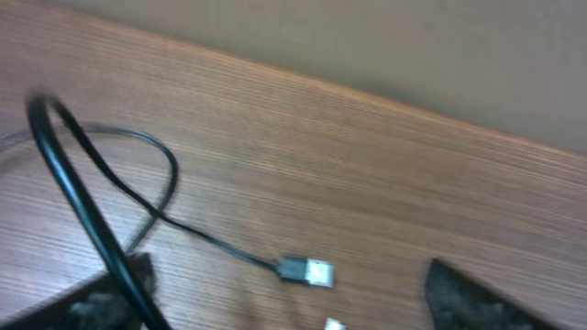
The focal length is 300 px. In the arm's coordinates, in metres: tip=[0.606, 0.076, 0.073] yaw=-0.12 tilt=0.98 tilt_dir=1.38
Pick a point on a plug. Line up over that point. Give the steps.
Plug: at (306, 270)
Where the gripper would land: (276, 298)
Offset right in the image: about 0.016 m
Offset up in the image: about 0.014 m
Image right, in the arm's axes = (cos(yaw), sin(yaw)) = (cos(-0.12), sin(-0.12)) = (0.993, -0.120)
Image up, in the arm's axes = (-sin(yaw), cos(yaw)) = (0.120, 0.993)
Move = offset right * image right + offset up * image up = 0.016 * (0.993, -0.120) + 0.014 * (0.120, 0.993) = (0.018, 0.012) m
New position = tip + move = (0.606, 0.076) + (0.018, 0.012) = (0.624, 0.088) m
Distance to move = sqrt(0.018^2 + 0.012^2) = 0.022 m
Lined up already (within 0.02 m)? 0.022 >= 0.02, so no
